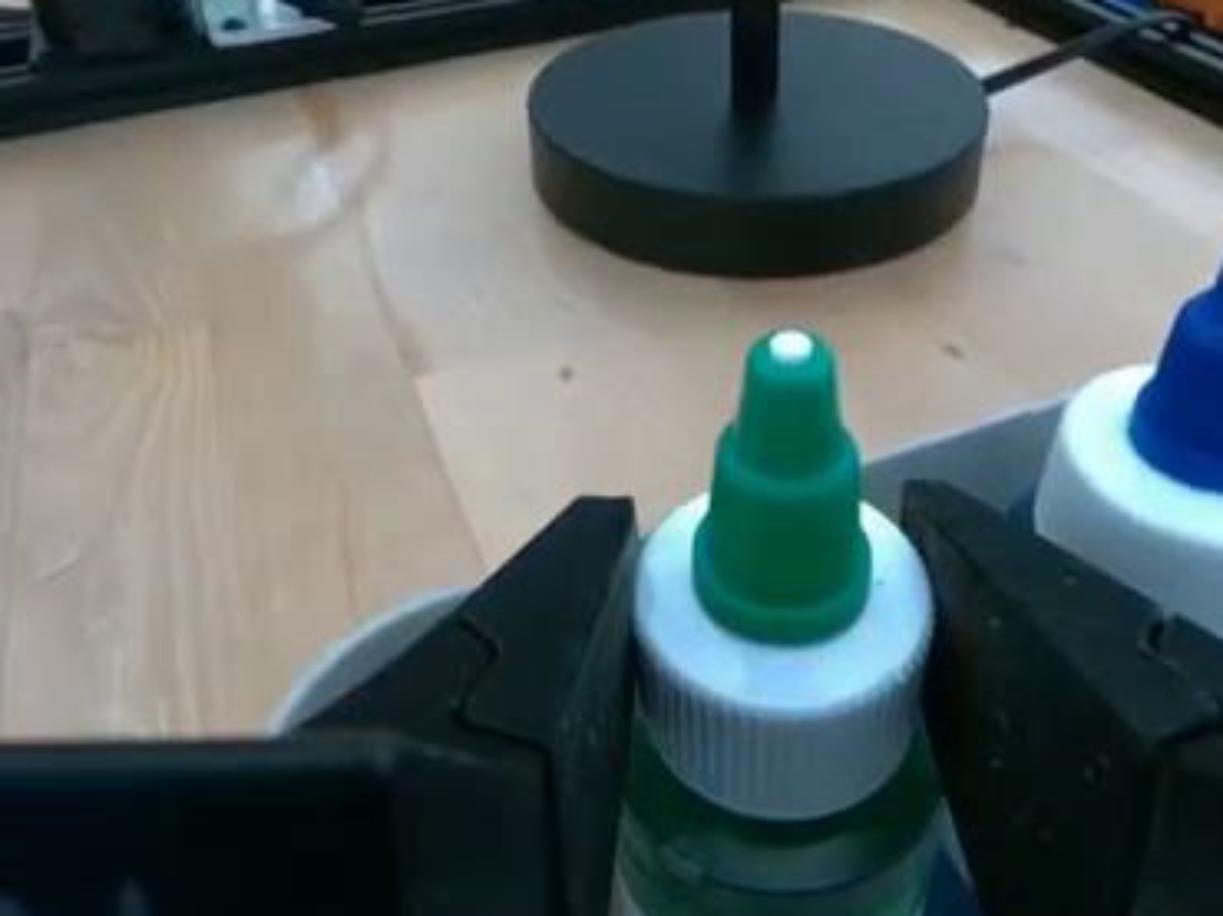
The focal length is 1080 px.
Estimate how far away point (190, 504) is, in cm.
24.2
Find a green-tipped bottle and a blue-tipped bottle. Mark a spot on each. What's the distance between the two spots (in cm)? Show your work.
Green-tipped bottle: pixel (781, 606), depth ≈ 8.2 cm
Blue-tipped bottle: pixel (1201, 474), depth ≈ 9.9 cm
Gap in the image plane ≈ 4.2 cm
Depth gap = 9.9 - 8.2 = 1.7 cm
Total distance = √(gap in the image plane² + depth gap²) = √(4.2² + 1.7²) = 4.5 cm
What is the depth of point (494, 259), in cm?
32.3
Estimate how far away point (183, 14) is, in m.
0.413
